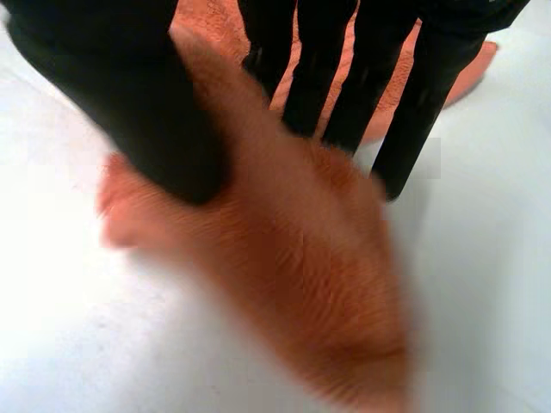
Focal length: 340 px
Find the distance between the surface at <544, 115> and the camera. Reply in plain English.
Approximately 22.8 cm.
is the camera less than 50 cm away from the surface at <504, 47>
yes
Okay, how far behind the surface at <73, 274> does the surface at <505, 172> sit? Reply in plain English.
5.3 cm.
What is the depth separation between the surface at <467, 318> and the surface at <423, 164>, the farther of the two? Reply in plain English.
The surface at <423, 164> is farther by 4.5 cm.
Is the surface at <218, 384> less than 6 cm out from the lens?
no
